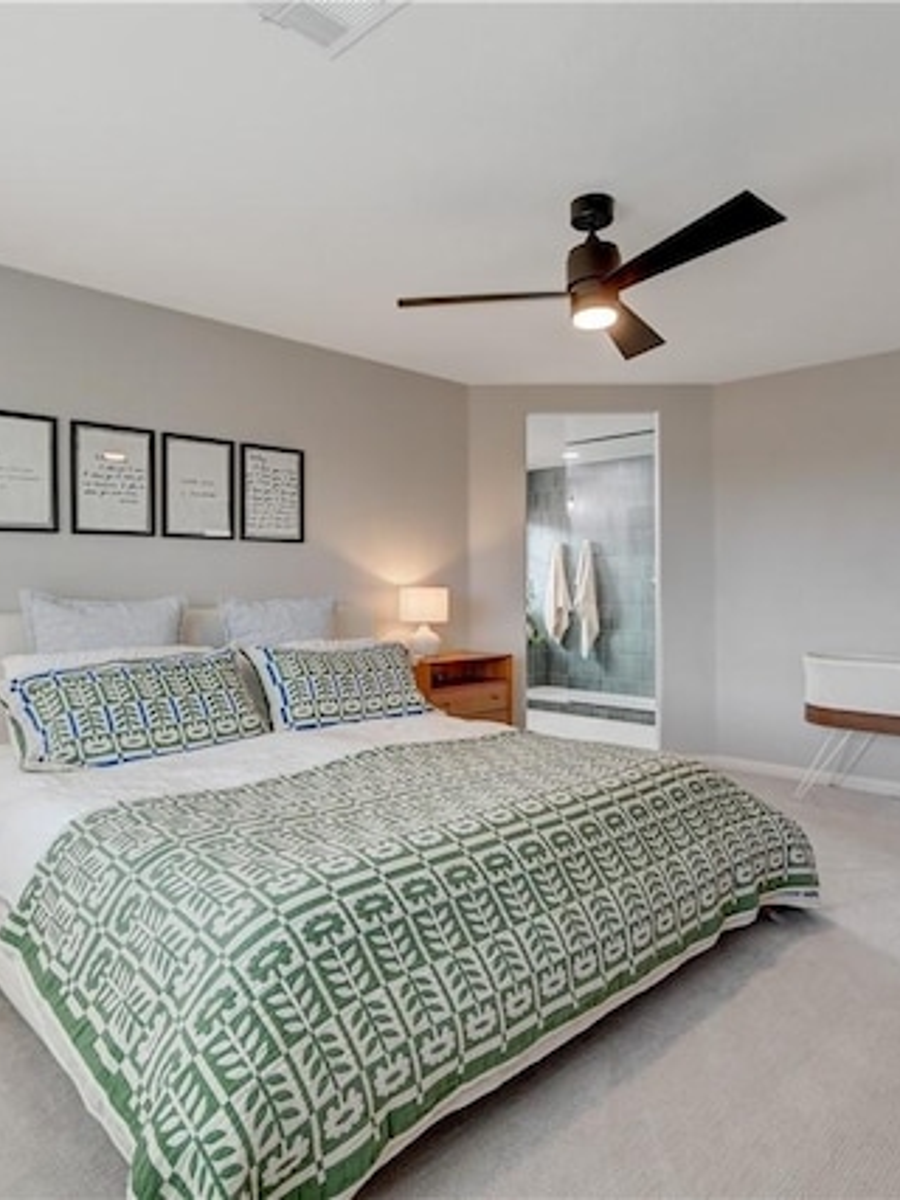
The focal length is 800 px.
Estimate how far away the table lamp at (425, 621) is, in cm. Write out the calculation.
Edge pixels: (418, 585), (418, 660)
Physical span ≈ 41.3 cm
Apparent span = 660 − 585 = 75 px
Depth = focal length × physical span / apparent span = 800 × 41.3 / 75 = 440.5 cm
